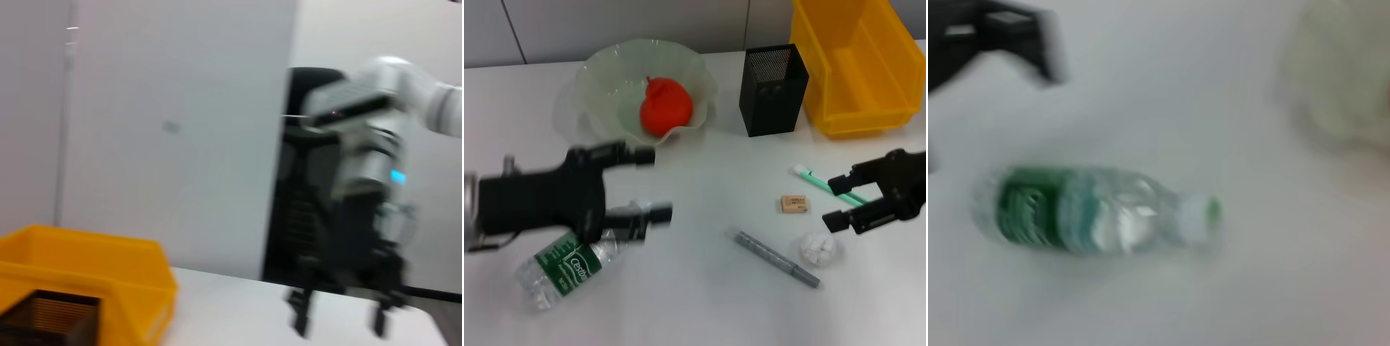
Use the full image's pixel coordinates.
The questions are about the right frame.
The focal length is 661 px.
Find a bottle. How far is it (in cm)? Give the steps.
Pixel: (1088, 213)
Endpoints: (1096, 166), (1096, 255)
Size in the image = 255 − 166 = 89 px
Real size ≈ 5.9 cm
Depth = focal length × real size / size in the image = 661 × 5.9 / 89 = 43.8 cm
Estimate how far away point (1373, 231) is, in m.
0.392
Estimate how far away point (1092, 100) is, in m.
0.611
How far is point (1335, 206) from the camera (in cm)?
41.6
